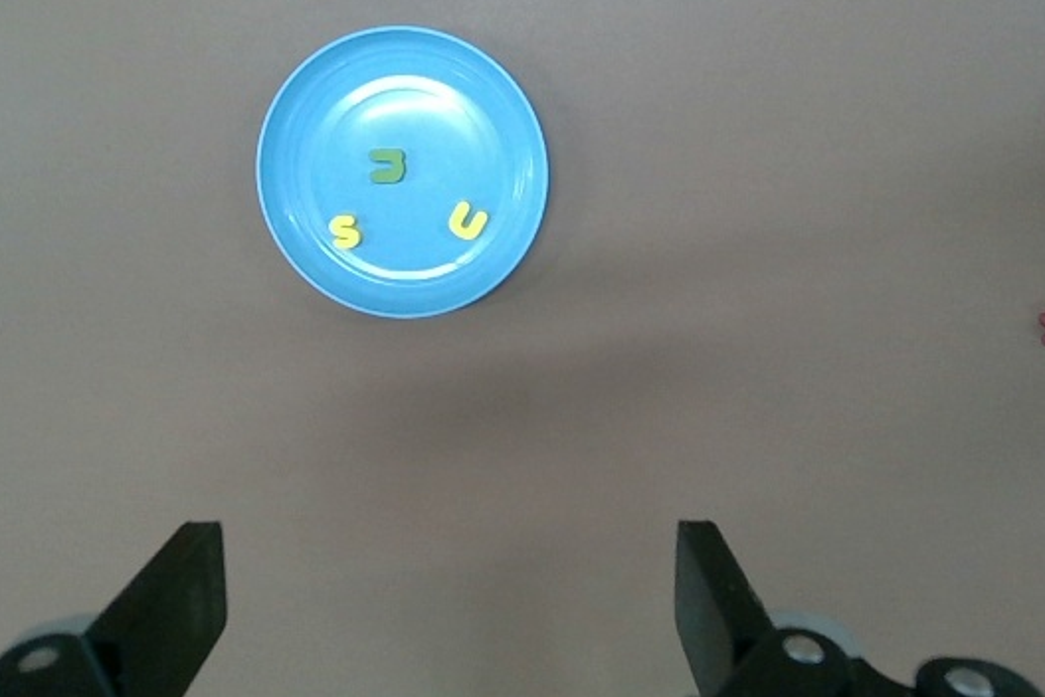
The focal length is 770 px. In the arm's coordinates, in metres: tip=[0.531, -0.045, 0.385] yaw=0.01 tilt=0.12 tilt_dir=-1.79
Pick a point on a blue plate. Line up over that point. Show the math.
Blue plate: pixel (307, 101)
Spot straight below the gripper: (501, 224)
Gap right in the picture ≈ -0.131 m
Gap up in the picture ≈ 0.087 m
Picture right, in the arm's axes = (cos(yaw), sin(yaw)) = (cos(0.01), sin(0.01)) = (1.000, 0.010)
Picture up, in the arm's axes = (-sin(yaw), cos(yaw)) = (-0.010, 1.000)
Move = gap right * picture right + gap up * picture up = -0.131 * (1.000, 0.010) + 0.087 * (-0.010, 1.000) = (-0.132, 0.086) m
Goal = tip + move = (0.531, -0.045) + (-0.132, 0.086) = (0.399, 0.041) m
Length of the move = sqrt((-0.132)^2 + 0.086^2) = 0.158 m
Lined up to begin with (within 0.02 m)? 0.158 >= 0.02, so no
